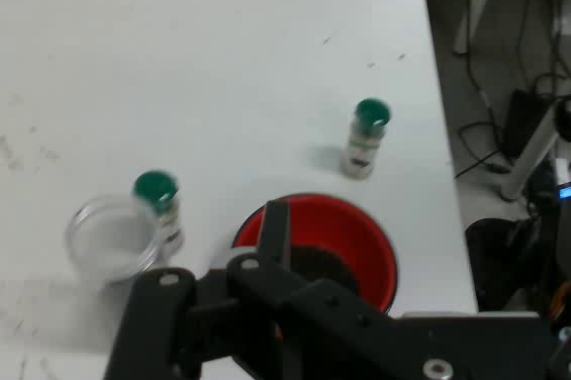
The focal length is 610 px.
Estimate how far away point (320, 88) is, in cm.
76.3
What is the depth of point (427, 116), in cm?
75.9
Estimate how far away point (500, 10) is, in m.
1.737
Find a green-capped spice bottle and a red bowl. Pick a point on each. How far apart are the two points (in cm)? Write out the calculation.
Green-capped spice bottle: pixel (371, 119), depth: about 61.5 cm
Red bowl: pixel (328, 223), depth: about 61.2 cm
Offset in the image plane: about 11.3 cm
Depth offset = 61.5 - 61.2 = 0.3 cm
Distance = sqrt(offset in the image plane^2 + depth offset^2) = sqrt(11.3^2 + 0.3^2) = 11.3 cm
